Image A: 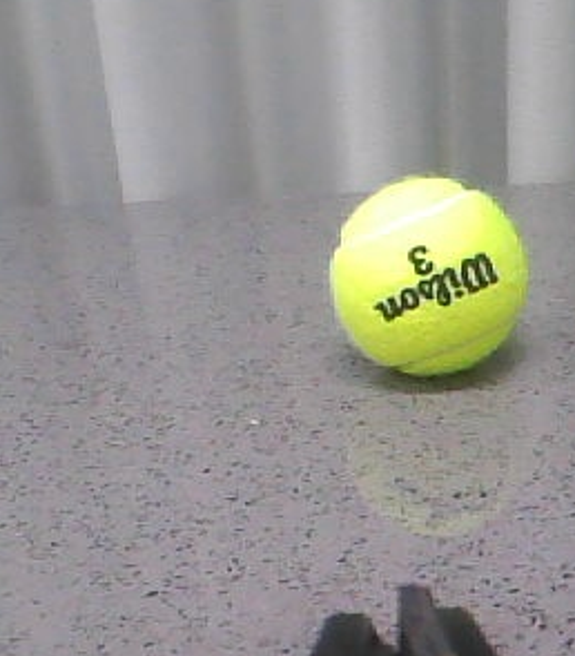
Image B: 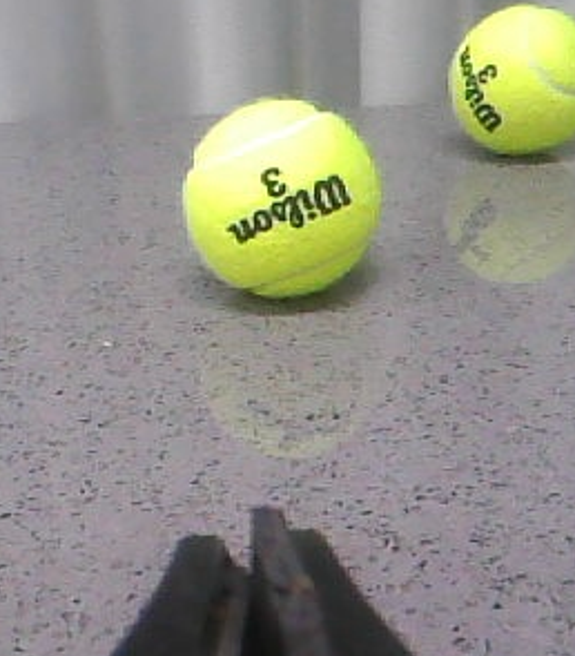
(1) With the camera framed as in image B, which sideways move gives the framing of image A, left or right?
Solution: left
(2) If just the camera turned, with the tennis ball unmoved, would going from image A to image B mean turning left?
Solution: no
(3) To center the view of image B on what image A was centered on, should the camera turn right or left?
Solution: left
